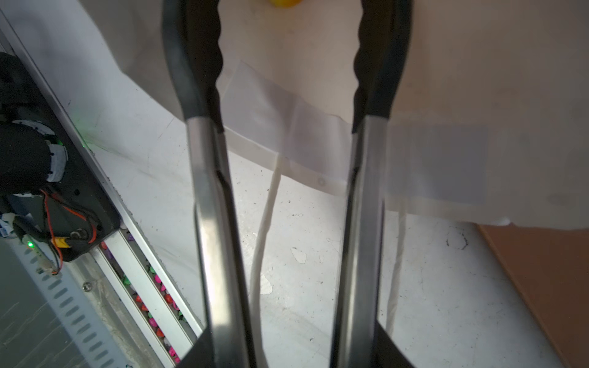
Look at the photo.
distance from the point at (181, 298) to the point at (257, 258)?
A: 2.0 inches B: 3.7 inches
B
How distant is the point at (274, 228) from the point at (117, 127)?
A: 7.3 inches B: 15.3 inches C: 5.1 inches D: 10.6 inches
A
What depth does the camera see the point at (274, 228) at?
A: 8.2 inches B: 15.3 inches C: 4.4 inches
A
